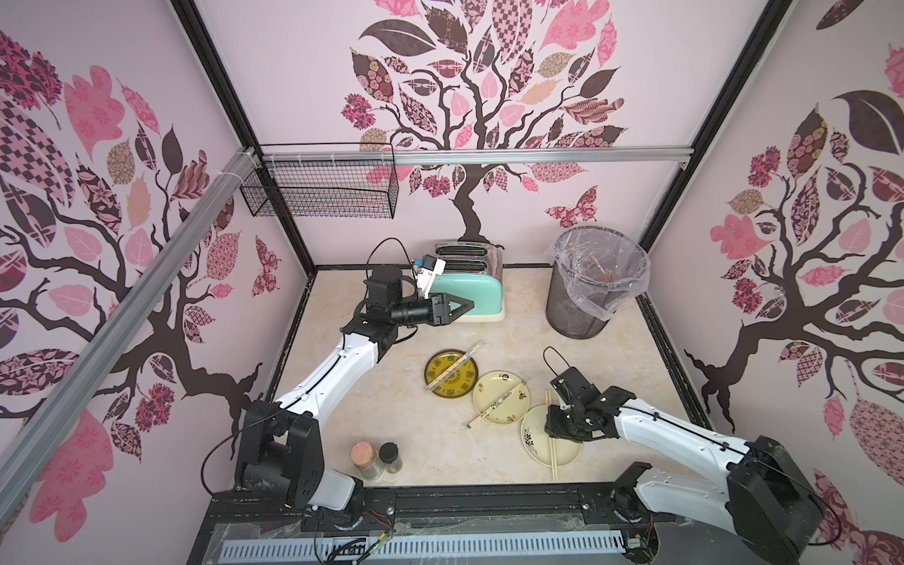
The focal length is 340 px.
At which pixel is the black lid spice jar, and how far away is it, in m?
(389, 454), 0.733 m
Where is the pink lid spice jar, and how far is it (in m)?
(362, 453), 0.729 m
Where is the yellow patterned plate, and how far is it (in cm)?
(461, 383), 95.0 cm
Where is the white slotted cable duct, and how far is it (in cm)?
(605, 541), 72.0 cm
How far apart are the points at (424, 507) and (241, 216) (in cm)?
82.5
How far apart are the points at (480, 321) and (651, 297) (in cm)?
63.1
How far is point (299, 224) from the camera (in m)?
1.117
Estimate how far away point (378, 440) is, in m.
0.853
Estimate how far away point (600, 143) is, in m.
0.951
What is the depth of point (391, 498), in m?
0.766
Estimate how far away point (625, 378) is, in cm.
96.1
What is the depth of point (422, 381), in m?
0.948
